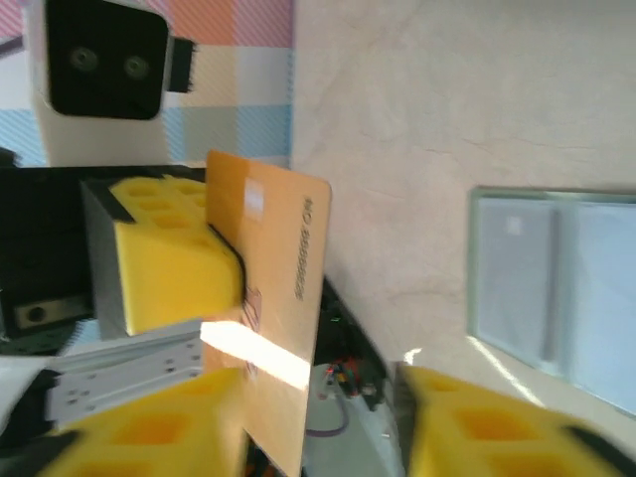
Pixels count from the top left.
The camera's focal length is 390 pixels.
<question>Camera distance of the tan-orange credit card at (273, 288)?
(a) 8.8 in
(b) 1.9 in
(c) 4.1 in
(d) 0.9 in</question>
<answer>c</answer>
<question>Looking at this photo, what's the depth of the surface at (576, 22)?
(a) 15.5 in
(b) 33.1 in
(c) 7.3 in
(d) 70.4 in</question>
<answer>c</answer>
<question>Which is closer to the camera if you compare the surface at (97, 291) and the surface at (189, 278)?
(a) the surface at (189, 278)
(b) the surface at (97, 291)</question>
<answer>a</answer>
